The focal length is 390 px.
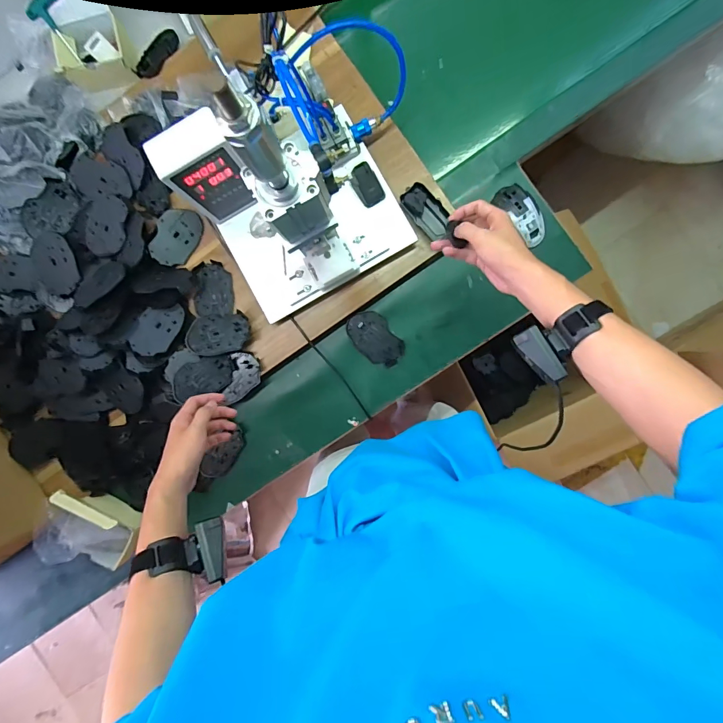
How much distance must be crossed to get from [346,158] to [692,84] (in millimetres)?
833

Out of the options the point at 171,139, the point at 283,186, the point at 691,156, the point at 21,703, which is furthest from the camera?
the point at 21,703

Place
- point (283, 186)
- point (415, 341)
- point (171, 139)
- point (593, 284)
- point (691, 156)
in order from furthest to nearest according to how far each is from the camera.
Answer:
1. point (593, 284)
2. point (691, 156)
3. point (415, 341)
4. point (171, 139)
5. point (283, 186)

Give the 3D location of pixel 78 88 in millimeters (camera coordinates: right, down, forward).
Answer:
(-534, -517, 744)

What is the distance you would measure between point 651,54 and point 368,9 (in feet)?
1.837

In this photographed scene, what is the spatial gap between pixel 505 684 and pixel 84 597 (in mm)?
949

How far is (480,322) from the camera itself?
2.486ft

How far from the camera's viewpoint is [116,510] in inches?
29.41

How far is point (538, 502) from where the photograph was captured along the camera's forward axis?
327 millimetres

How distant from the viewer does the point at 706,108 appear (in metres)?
0.883

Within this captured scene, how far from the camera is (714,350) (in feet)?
3.671

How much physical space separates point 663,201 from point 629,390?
1316 mm

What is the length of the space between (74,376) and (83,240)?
0.838 feet

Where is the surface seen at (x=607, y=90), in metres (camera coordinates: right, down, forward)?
(0.458, -0.504, 0.734)

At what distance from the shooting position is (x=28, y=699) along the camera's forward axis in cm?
155.7

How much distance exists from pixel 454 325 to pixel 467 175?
0.909 feet

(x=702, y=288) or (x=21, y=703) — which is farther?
(x=21, y=703)

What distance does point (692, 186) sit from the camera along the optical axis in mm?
1288

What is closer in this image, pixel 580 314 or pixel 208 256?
pixel 580 314

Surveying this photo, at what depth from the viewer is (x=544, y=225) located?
0.704m

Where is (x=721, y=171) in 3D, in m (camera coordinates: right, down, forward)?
(1.177, -0.622, 1.286)

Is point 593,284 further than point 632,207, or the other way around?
point 632,207

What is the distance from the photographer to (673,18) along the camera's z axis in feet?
2.371
